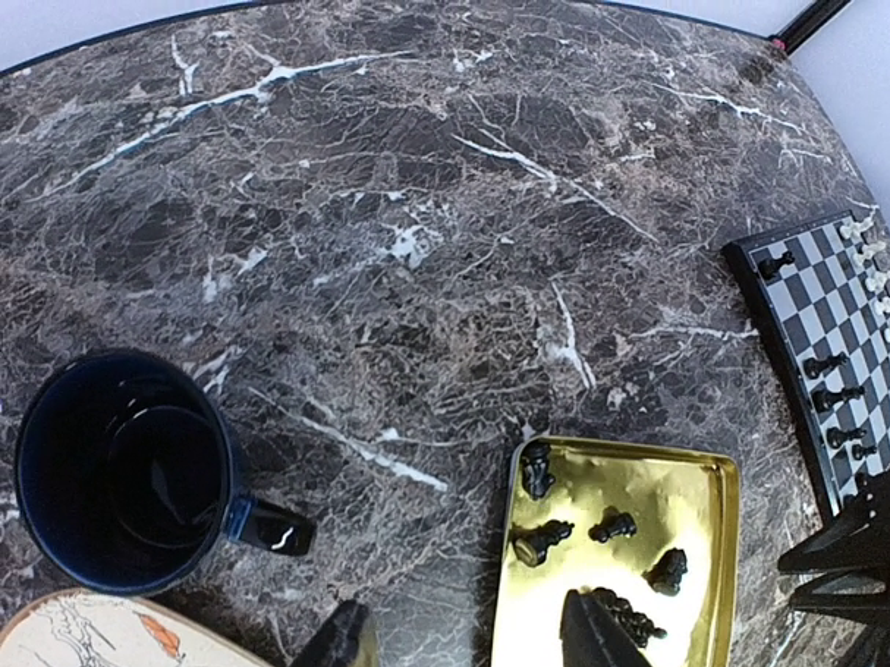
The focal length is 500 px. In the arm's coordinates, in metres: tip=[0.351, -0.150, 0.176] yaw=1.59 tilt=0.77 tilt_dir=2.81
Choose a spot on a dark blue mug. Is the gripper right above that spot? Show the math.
Dark blue mug: at (125, 469)
Where the gripper would land: (366, 550)
Offset right in the picture ≈ -0.127 m
Offset up in the picture ≈ 0.033 m
Picture right, in the arm's axes = (cos(yaw), sin(yaw)) = (cos(1.59), sin(1.59)) = (-0.019, 1.000)
Picture up, in the arm's axes = (-sin(yaw), cos(yaw)) = (-1.000, -0.019)
Move = offset right * picture right + offset up * picture up = -0.127 * (-0.019, 1.000) + 0.033 * (-1.000, -0.019) = (-0.031, -0.128) m
New position = tip + move = (0.351, -0.150) + (-0.031, -0.128) = (0.320, -0.278) m
Length of the move = sqrt((-0.031)^2 + (-0.128)^2) = 0.132 m
Lined up (within 0.02 m)? 0.132 >= 0.02, so no
